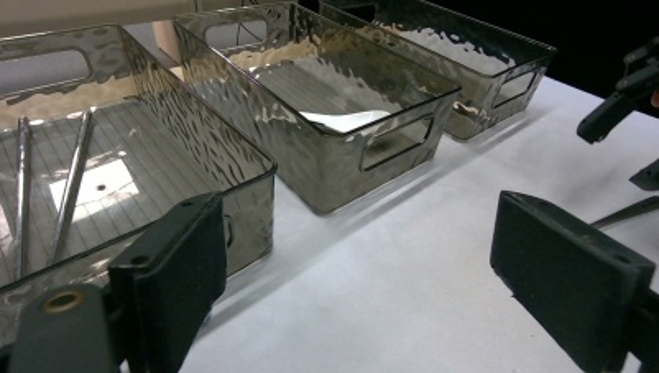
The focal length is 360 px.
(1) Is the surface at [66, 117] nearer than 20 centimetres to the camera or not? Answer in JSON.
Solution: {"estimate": false}
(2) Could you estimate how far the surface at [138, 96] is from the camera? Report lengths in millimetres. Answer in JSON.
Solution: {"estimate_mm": 375}
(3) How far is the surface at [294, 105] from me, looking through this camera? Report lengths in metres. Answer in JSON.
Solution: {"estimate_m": 0.404}
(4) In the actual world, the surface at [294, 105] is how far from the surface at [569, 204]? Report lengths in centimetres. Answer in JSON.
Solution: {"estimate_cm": 29.2}
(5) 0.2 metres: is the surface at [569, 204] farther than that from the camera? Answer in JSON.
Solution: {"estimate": true}
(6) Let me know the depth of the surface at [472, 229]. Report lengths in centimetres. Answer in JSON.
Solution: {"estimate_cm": 28.8}
